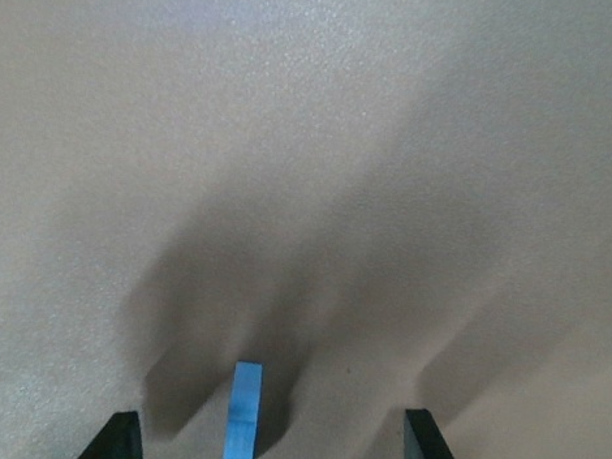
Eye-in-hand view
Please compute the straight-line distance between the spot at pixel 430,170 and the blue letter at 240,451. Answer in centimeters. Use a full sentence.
Taking depth into account, the spot at pixel 430,170 and the blue letter at 240,451 are 9.4 cm apart.
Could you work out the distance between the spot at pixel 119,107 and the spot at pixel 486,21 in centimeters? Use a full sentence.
A string stretched from the spot at pixel 119,107 to the spot at pixel 486,21 would measure 10.3 cm.
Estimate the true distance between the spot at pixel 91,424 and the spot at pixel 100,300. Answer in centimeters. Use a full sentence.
The distance of the spot at pixel 91,424 from the spot at pixel 100,300 is about 4.1 cm.
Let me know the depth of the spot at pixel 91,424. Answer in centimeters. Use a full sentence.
In camera coordinates, the spot at pixel 91,424 has a depth of 15.5 cm.
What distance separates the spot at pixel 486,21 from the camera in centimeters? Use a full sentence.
The range from the camera to the spot at pixel 486,21 is 13.6 cm.
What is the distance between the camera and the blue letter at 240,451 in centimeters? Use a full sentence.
From the lens, the blue letter at 240,451 is about 13.7 cm away.
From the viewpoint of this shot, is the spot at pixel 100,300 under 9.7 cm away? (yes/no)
no
